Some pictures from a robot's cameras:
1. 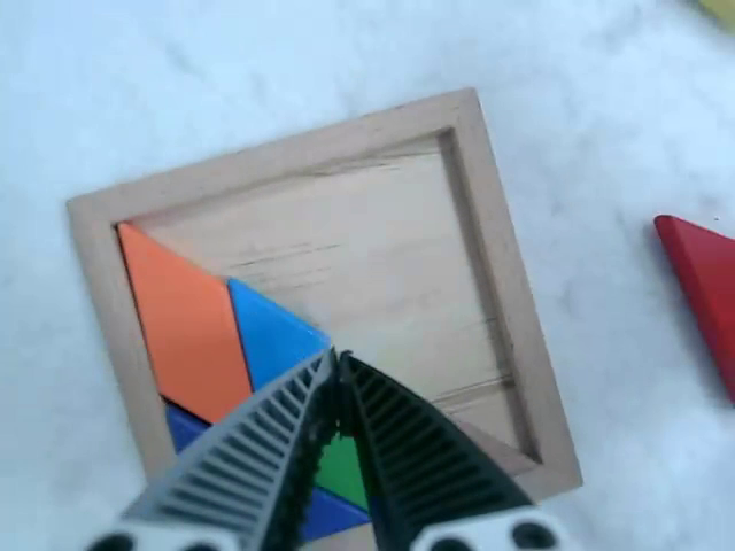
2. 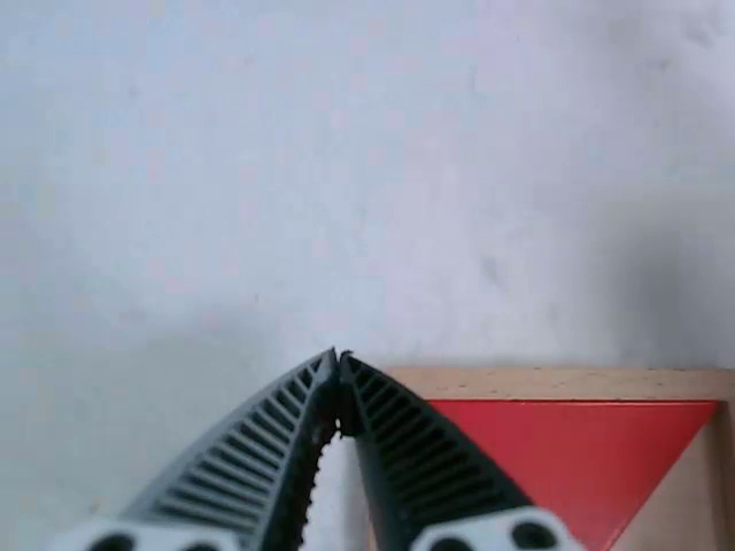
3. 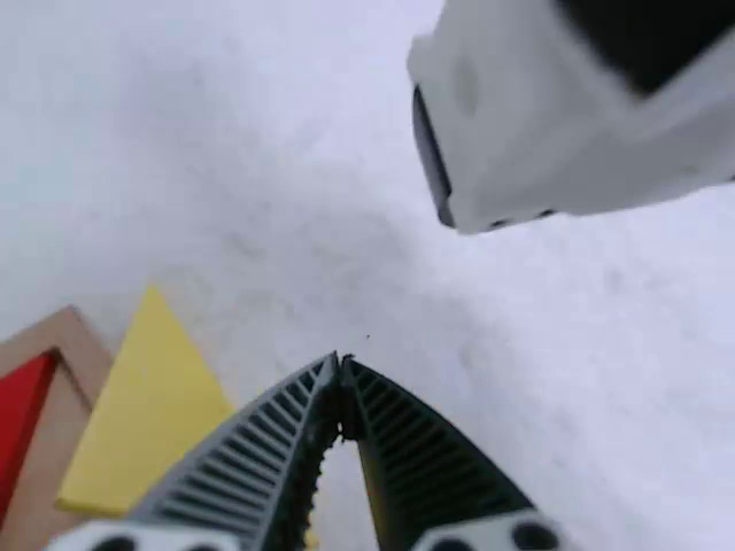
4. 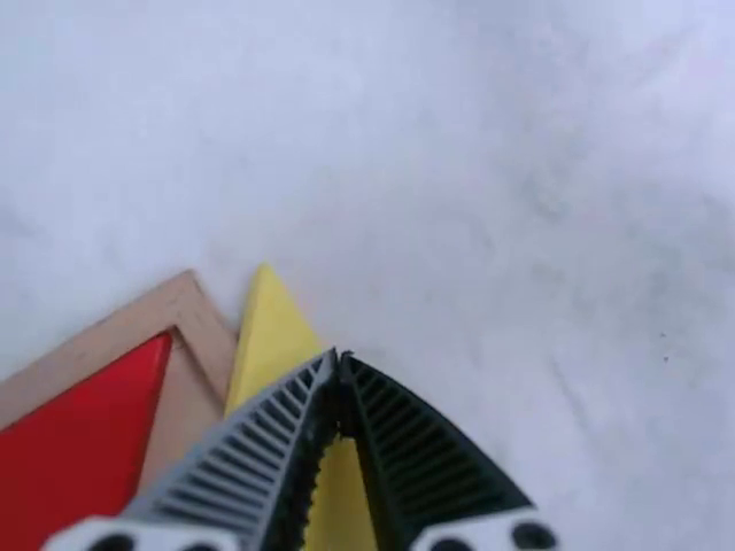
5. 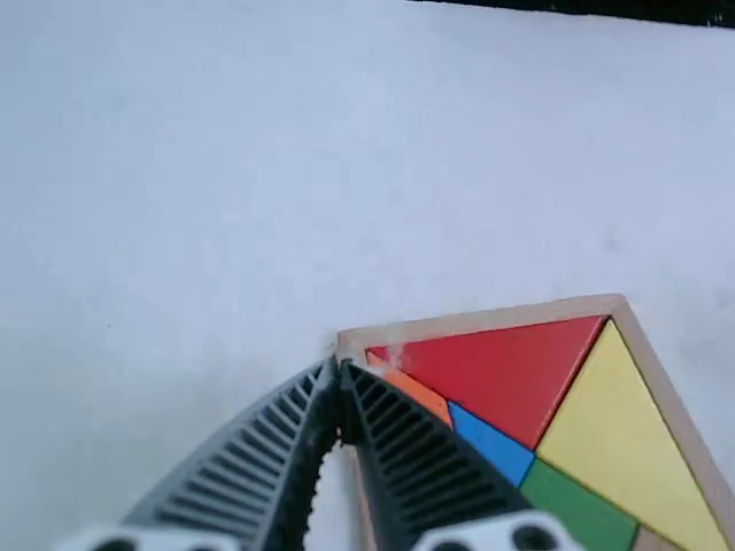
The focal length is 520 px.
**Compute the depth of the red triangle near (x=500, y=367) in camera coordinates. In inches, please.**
7.7 inches.

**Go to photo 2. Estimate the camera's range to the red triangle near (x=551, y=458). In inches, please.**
6.1 inches.

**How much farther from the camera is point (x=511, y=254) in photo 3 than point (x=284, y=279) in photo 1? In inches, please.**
2.1 inches.

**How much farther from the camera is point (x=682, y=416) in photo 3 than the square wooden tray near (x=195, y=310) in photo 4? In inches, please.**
2.4 inches.

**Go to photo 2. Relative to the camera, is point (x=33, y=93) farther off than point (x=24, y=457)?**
Yes.

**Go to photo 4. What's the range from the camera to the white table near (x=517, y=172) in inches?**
5.4 inches.

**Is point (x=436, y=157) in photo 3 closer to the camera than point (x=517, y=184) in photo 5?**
Yes.

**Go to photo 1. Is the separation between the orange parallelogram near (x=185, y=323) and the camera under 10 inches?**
Yes.

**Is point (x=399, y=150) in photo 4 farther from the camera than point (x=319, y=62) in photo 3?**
No.

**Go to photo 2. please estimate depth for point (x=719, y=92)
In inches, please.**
7.9 inches.

